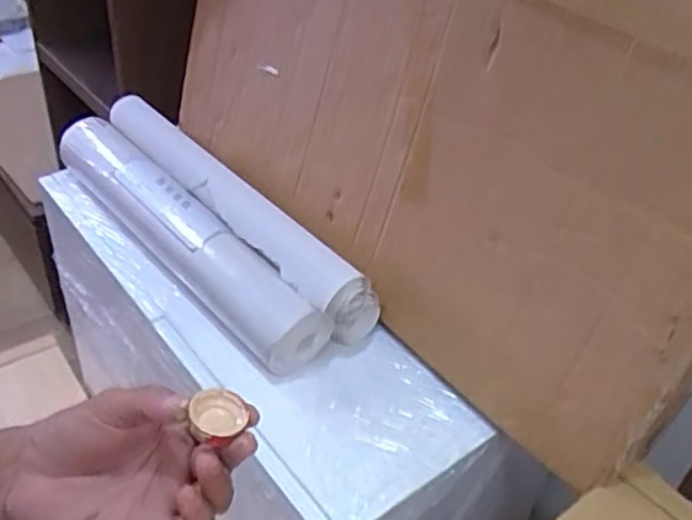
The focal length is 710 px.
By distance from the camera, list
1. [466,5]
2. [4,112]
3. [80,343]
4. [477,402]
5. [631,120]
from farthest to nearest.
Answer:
[4,112]
[80,343]
[477,402]
[466,5]
[631,120]

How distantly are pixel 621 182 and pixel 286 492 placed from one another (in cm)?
45.2

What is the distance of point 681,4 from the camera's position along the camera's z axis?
2.454ft

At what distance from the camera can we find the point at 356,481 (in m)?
0.756

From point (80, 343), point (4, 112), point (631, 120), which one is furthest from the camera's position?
point (4, 112)

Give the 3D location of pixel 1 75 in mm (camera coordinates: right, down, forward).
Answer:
(-1061, -567, 2188)

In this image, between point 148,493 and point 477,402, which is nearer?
point 148,493

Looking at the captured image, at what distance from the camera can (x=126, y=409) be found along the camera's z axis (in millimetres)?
391

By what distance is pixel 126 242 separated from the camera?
39.27 inches

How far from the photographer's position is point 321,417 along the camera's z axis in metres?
0.824

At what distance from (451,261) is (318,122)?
0.270 m

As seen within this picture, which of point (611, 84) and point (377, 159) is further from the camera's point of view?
point (377, 159)

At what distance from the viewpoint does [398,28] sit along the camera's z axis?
0.803 meters

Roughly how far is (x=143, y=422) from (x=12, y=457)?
0.082 meters

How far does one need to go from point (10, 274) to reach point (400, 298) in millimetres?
1641

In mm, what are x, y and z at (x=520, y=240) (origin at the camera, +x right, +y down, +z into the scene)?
(183, -20, 746)

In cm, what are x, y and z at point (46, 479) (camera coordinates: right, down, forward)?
(-16.7, 12.2, 39.5)

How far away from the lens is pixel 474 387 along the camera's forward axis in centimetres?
82.2

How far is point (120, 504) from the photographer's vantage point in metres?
0.398

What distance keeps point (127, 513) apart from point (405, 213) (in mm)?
538

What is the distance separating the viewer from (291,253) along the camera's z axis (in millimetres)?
867

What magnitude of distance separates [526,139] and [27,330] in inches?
65.29

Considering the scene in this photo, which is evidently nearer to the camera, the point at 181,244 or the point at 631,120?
the point at 631,120
